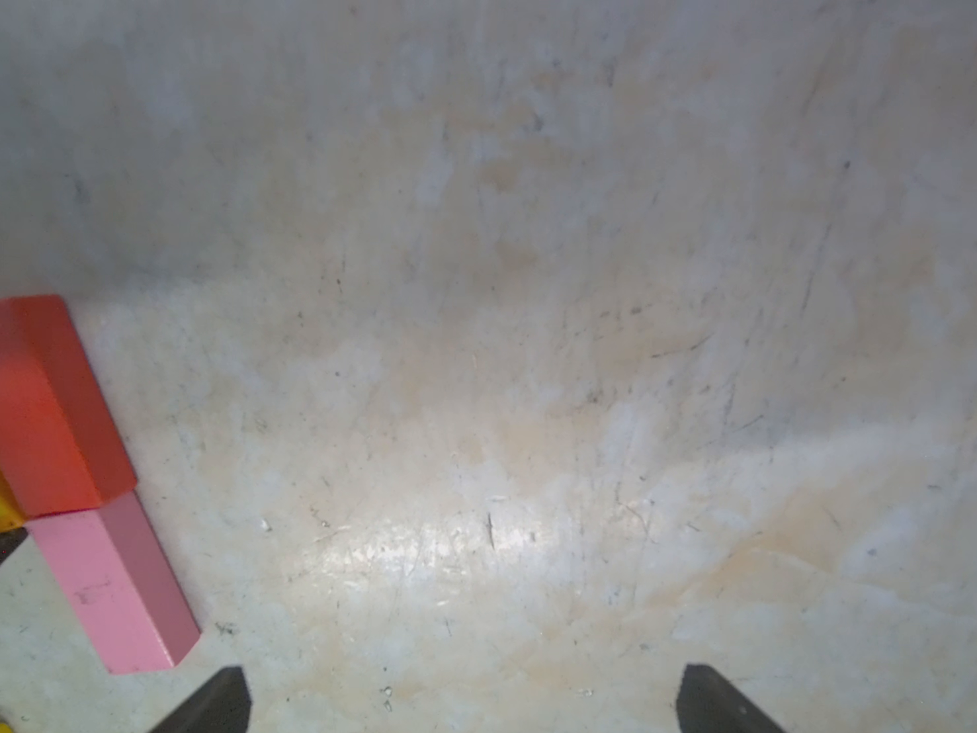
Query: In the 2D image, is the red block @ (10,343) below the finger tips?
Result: no
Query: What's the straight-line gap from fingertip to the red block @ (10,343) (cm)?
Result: 14.6 centimeters
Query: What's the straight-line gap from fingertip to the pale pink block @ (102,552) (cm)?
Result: 12.7 centimeters
